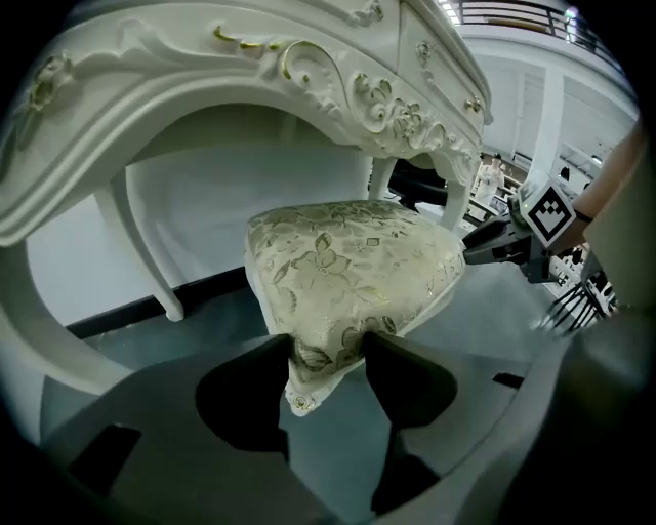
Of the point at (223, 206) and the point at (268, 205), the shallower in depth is the point at (223, 206).
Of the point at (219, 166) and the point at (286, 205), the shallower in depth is the point at (219, 166).
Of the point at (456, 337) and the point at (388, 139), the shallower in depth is the point at (388, 139).
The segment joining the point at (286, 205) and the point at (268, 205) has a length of 3in.
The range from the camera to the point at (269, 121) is 13in.
